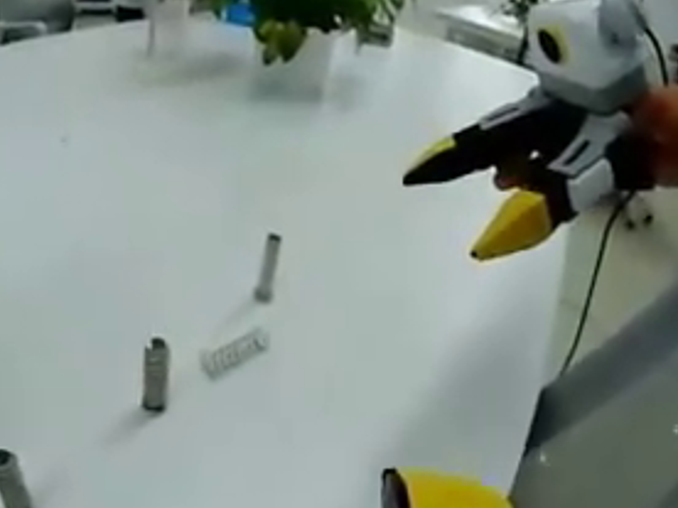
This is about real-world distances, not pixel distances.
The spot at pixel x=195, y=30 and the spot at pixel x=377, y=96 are 60.7 centimeters apart.
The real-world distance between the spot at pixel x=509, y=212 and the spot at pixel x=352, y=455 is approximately 17.5 centimeters.
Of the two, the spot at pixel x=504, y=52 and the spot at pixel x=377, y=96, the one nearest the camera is the spot at pixel x=377, y=96.
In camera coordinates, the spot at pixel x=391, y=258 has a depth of 51.7 centimeters.
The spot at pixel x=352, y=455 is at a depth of 31.8 centimeters.
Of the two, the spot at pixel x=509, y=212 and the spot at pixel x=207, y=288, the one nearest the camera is the spot at pixel x=509, y=212.
